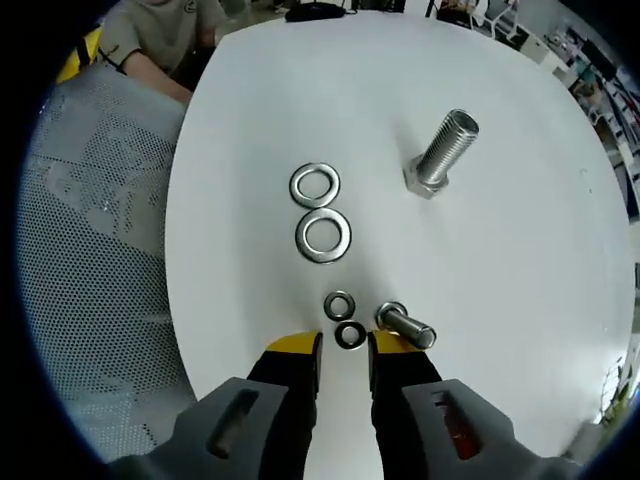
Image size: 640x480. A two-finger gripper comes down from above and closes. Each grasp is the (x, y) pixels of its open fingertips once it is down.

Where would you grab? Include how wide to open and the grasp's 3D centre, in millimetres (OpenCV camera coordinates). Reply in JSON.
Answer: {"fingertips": [[400, 141], [479, 173]], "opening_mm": 55, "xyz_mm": [63, -49, 108]}

